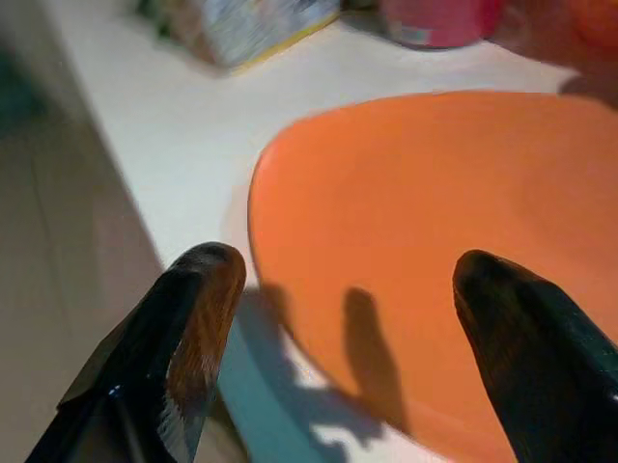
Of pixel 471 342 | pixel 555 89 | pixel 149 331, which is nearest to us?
pixel 149 331

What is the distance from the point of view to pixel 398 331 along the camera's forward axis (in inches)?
7.08

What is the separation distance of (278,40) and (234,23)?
0.148ft

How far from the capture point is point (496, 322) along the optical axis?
81 mm

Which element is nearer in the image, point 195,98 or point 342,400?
point 342,400

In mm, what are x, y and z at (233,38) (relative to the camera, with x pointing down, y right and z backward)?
(-157, -65, -317)

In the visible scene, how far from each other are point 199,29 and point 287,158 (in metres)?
0.179

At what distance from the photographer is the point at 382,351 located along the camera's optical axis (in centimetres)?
17.5

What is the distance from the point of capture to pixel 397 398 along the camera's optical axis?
163 millimetres

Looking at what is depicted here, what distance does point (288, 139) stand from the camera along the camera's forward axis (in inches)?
10.33

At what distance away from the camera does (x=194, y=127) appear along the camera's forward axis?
304mm

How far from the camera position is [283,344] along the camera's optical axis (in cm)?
18.6

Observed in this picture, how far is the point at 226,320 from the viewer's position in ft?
0.305

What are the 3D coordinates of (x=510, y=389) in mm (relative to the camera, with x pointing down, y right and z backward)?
(31, 38, -76)

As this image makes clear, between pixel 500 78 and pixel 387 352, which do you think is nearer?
pixel 387 352

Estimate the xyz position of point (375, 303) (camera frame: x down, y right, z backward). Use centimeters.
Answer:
(3.5, 3.0, -18.9)

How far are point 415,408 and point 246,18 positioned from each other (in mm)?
303

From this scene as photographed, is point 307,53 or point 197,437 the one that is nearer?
point 197,437

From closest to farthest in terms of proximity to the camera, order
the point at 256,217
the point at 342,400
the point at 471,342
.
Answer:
1. the point at 471,342
2. the point at 342,400
3. the point at 256,217

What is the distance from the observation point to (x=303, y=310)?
187 millimetres

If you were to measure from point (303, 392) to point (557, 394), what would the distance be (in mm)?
127

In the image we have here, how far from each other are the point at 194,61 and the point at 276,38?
84mm

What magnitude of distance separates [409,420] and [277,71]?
292 millimetres
